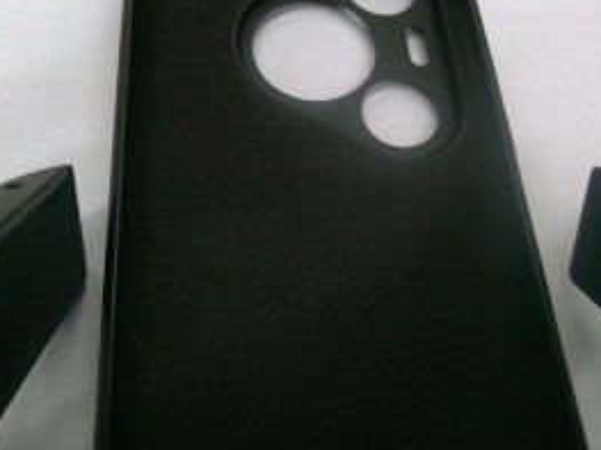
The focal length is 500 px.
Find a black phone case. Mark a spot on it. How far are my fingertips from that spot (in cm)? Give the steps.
Where the fingertips would meet: pixel (318, 185), depth ≈ 11.2 cm
Black phone case: pixel (327, 222), depth ≈ 10.1 cm
Ahead = object depth - fingertip depth = 10.1 - 11.2 = -1.1 cm
Right of the fingertips ≈ 0.1 cm
Down from the fingertips ≈ 0.7 cm
Straight-line distance = √(ahead² + right² + down²) = √((-1.1)² + 0.1² + 0.7²) = 1.3 cm
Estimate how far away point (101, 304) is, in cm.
9.3
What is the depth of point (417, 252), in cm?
9.9
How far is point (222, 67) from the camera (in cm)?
11.5
